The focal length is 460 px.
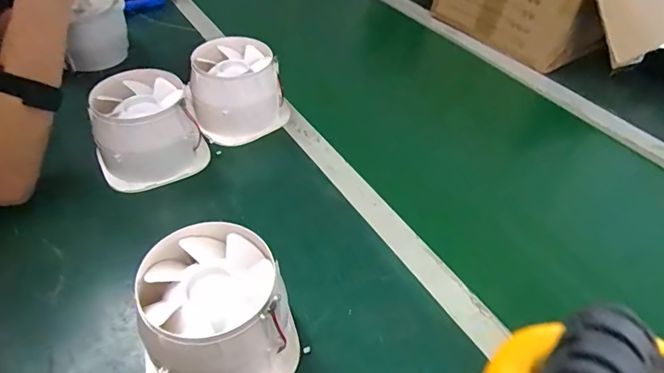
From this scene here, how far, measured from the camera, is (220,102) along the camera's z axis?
0.627 metres

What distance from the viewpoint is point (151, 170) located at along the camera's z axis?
0.572m

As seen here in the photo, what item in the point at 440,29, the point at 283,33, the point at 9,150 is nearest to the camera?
the point at 9,150

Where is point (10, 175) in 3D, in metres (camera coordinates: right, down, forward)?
(-0.384, -0.013, 0.528)

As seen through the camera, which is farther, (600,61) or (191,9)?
(191,9)

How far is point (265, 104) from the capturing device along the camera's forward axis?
0.661 metres

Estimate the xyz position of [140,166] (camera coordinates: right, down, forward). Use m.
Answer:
(-0.243, -0.025, 0.566)

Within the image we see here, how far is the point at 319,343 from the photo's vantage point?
17.03 inches

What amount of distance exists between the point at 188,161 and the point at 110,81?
149 millimetres

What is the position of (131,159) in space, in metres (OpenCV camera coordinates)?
(-0.251, -0.034, 0.559)

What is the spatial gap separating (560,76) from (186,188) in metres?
0.705

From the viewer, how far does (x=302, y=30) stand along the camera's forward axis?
1.669 metres

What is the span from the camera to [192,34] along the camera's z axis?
1.059 metres

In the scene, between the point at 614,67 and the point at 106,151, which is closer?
the point at 106,151

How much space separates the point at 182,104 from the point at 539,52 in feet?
2.077

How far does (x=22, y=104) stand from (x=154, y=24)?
59.1 cm

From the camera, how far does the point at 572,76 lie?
864 millimetres

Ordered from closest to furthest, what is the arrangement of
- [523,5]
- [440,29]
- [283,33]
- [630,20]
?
1. [630,20]
2. [523,5]
3. [440,29]
4. [283,33]

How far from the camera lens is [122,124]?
53.3 centimetres

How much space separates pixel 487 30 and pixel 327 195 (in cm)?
53.4

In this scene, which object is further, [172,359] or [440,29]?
[440,29]

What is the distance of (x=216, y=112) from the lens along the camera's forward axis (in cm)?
63.7

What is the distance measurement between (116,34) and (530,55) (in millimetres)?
746
